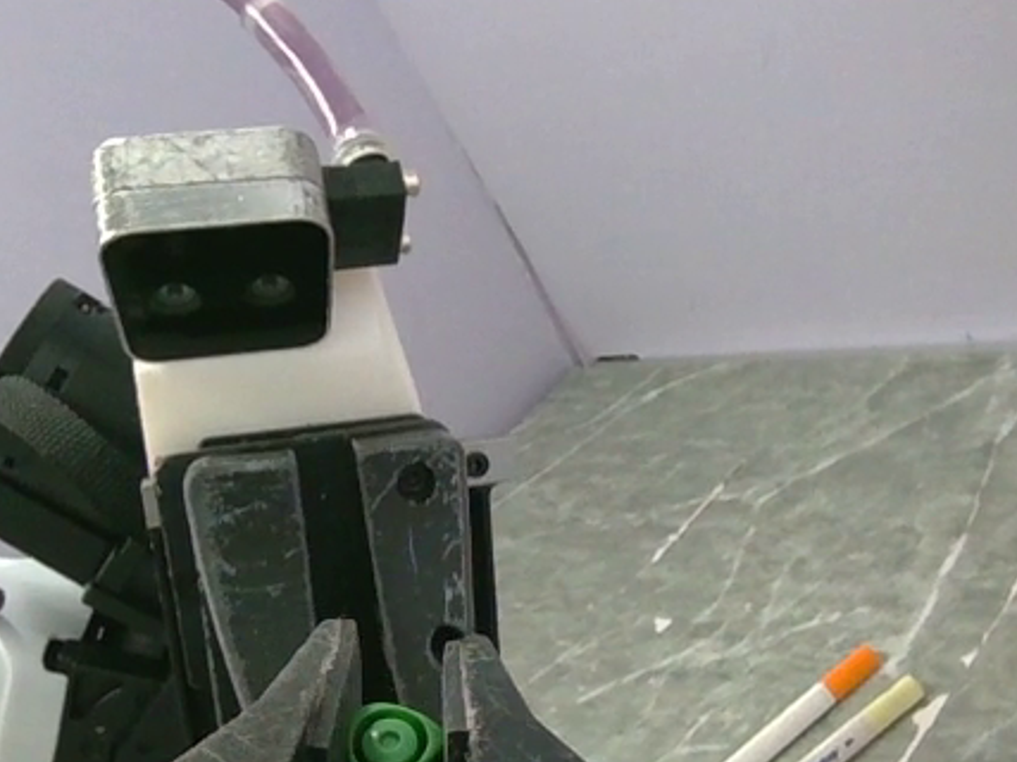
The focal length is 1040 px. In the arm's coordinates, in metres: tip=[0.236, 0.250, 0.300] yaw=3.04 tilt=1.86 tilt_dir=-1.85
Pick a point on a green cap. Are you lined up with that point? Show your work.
Green cap: at (391, 758)
Going straight down, the gripper lands: below the image
Error right in the image ≈ -0.001 m
Error up in the image ≈ -0.020 m (measured parallel to the ground, though from here the point appears above the landing spot)
Image right, in the arm's axes = (cos(yaw), sin(yaw)) = (cos(3.04), sin(3.04)) = (-0.995, 0.101)
Image up, in the arm's axes = (-sin(yaw), cos(yaw)) = (-0.101, -0.995)
Move = error right × image right + error up × image up = -0.001 × (-0.995, 0.101) + (-0.020) × (-0.101, -0.995) = (0.003, 0.020) m
Goal = tip + move = (0.236, 0.250) + (0.003, 0.020) = (0.239, 0.270) m
Distance to move = √(0.003² + 0.020²) = 0.02022 m
Lined up (within 0.02 m)? 0.02022 ≥ 0.02, so no
